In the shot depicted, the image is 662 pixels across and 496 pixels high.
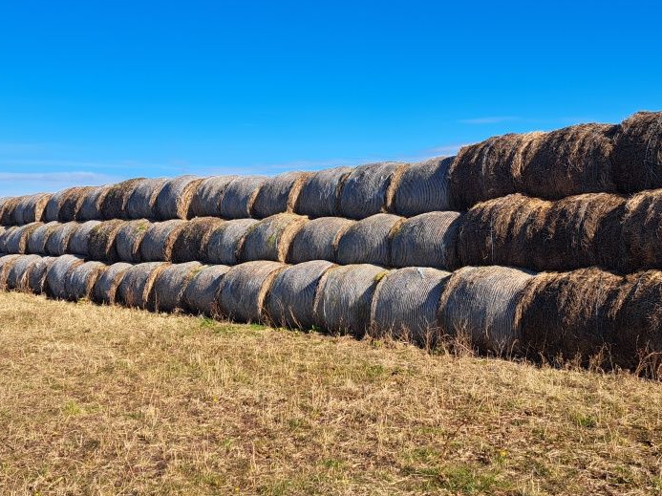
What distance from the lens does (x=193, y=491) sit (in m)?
4.94

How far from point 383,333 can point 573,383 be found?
3.26 meters

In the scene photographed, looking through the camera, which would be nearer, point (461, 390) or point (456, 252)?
point (461, 390)

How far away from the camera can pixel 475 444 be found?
18.9ft

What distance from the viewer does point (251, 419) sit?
6626 mm

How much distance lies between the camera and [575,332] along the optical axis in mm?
8408

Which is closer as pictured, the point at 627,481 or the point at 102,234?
the point at 627,481

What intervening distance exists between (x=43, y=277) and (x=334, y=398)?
12.1m

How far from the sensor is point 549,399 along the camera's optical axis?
6933mm

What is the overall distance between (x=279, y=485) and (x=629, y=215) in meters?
5.67

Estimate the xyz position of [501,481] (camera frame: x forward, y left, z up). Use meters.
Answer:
(5.03, -1.20, -1.63)

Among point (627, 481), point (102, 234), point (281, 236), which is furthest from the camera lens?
point (102, 234)

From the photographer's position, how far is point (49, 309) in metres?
14.2

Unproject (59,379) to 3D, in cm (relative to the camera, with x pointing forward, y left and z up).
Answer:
(822, 317, -154)

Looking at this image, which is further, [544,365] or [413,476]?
[544,365]

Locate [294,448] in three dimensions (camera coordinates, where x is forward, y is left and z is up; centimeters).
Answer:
(578, 30, -163)

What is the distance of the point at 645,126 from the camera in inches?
357

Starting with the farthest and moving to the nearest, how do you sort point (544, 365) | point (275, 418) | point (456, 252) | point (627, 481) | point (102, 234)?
point (102, 234) > point (456, 252) > point (544, 365) > point (275, 418) > point (627, 481)

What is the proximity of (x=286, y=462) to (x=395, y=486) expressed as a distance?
93 cm

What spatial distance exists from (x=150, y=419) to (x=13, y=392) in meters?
2.05

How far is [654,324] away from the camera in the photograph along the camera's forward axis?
777cm

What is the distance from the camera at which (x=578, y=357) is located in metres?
8.31

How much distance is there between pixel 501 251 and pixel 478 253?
1.32ft
